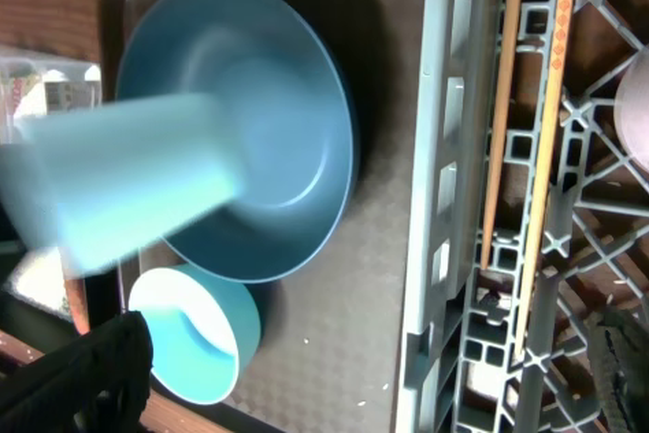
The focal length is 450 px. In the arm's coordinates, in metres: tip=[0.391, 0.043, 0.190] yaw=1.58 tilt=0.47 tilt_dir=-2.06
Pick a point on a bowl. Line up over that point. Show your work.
Bowl: pixel (197, 325)
Spot straight below the gripper: (490, 187)
Gap right in the image: about -0.263 m
Gap up in the image: about -0.164 m
Image right, in the arm's axes = (cos(yaw), sin(yaw)) = (cos(1.58), sin(1.58)) = (-0.009, 1.000)
Image up, in the arm's axes = (-sin(yaw), cos(yaw)) = (-1.000, -0.009)
Move = gap right * image right + gap up * image up = -0.263 * (-0.009, 1.000) + (-0.164) * (-1.000, -0.009) = (0.166, -0.262) m
Target = tip + move = (0.391, 0.043) + (0.166, -0.262) = (0.557, -0.219) m
Distance to move = sqrt(0.166^2 + (-0.262)^2) = 0.310 m
Lined up to begin with (within 0.02 m)? 0.310 >= 0.02, so no
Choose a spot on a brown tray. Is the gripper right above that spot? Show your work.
Brown tray: pixel (316, 385)
Spot straight below the gripper: (490, 187)
Gap right in the image: about -0.135 m
Gap up in the image: about -0.189 m
Image right, in the arm's axes = (cos(yaw), sin(yaw)) = (cos(1.58), sin(1.58)) = (-0.009, 1.000)
Image up, in the arm's axes = (-sin(yaw), cos(yaw)) = (-1.000, -0.009)
Move = gap right * image right + gap up * image up = -0.135 * (-0.009, 1.000) + (-0.189) * (-1.000, -0.009) = (0.190, -0.133) m
Target = tip + move = (0.391, 0.043) + (0.190, -0.133) = (0.581, -0.090) m
Distance to move = sqrt(0.190^2 + (-0.133)^2) = 0.232 m
Lined up (within 0.02 m)? 0.232 >= 0.02, so no
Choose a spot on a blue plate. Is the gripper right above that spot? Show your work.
Blue plate: pixel (222, 43)
Spot straight below the gripper: (490, 187)
Gap right in the image: about -0.199 m
Gap up in the image: about 0.088 m
Image right, in the arm's axes = (cos(yaw), sin(yaw)) = (cos(1.58), sin(1.58)) = (-0.009, 1.000)
Image up, in the arm's axes = (-sin(yaw), cos(yaw)) = (-1.000, -0.009)
Move = gap right * image right + gap up * image up = -0.199 * (-0.009, 1.000) + 0.088 * (-1.000, -0.009) = (-0.086, -0.200) m
Target = tip + move = (0.391, 0.043) + (-0.086, -0.200) = (0.305, -0.157) m
Distance to move = sqrt((-0.086)^2 + (-0.200)^2) = 0.218 m
Lined up (within 0.02 m)? 0.218 >= 0.02, so no
